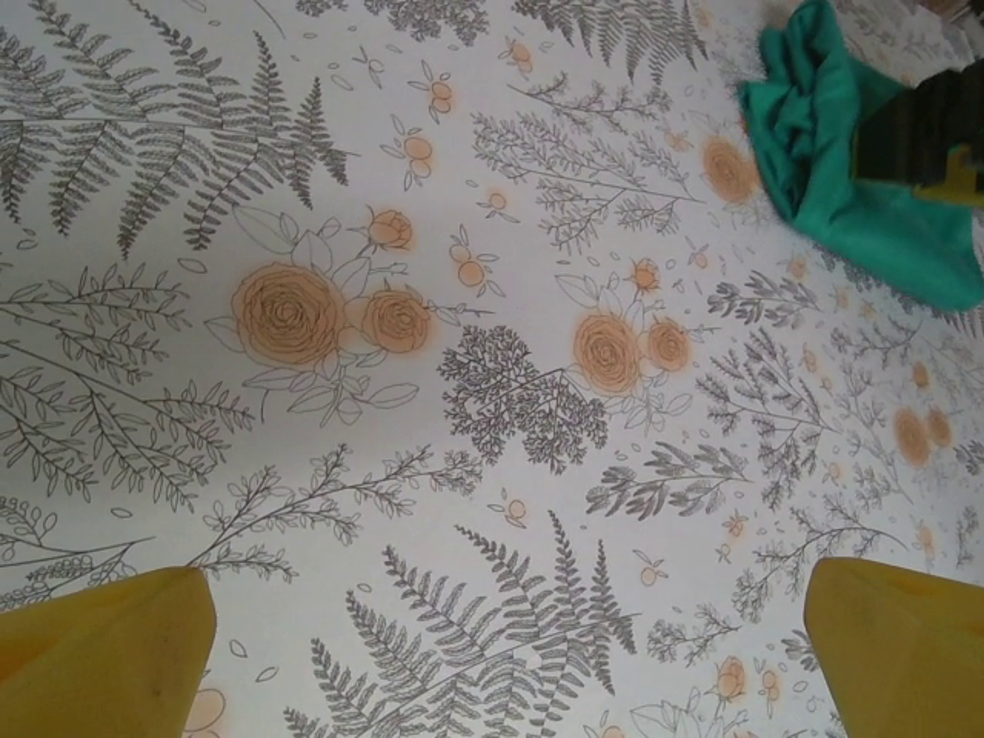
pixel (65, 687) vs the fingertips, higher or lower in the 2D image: lower
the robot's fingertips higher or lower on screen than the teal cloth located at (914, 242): lower
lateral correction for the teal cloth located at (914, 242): right
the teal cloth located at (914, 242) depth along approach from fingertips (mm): 342
